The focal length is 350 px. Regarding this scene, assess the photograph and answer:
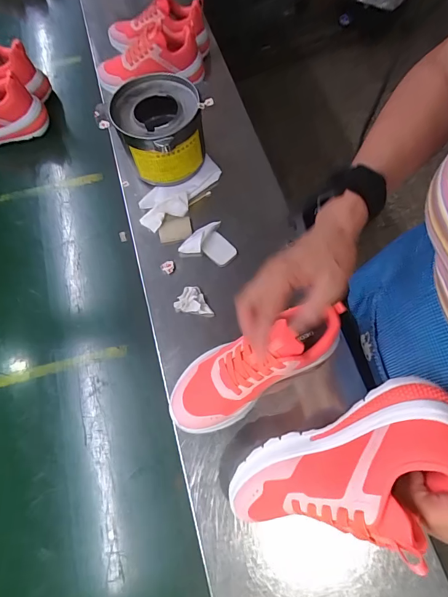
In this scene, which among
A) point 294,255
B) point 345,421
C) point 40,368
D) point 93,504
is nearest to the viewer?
point 294,255

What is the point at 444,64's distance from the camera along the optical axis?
0.999ft

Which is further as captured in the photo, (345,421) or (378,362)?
(378,362)

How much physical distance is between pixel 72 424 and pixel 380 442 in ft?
1.36

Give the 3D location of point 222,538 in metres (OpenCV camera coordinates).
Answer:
(-0.002, 0.291, 0.429)

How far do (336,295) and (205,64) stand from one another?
0.68 metres

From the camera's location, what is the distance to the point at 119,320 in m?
0.57

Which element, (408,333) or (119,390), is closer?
(408,333)

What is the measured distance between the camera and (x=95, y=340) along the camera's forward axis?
55.6 cm

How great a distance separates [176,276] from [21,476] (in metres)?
0.35

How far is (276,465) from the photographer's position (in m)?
0.36

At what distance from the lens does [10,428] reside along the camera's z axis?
51.4 cm

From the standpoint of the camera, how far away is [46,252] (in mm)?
616

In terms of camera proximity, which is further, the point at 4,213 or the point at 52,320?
the point at 4,213

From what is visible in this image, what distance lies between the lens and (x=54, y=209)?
25.49 inches

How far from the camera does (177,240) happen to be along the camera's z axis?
587mm

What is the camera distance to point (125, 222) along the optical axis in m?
0.63

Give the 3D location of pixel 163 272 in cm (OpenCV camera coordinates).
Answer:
(-9.7, -4.1, 56.6)

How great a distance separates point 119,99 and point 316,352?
493mm

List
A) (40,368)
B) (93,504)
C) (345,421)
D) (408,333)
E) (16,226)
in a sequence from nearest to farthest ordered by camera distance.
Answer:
(345,421), (408,333), (93,504), (40,368), (16,226)

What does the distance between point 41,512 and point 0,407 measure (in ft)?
0.53

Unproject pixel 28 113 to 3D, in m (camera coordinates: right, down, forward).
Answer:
(-0.376, -0.356, 0.682)

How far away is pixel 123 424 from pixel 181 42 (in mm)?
704
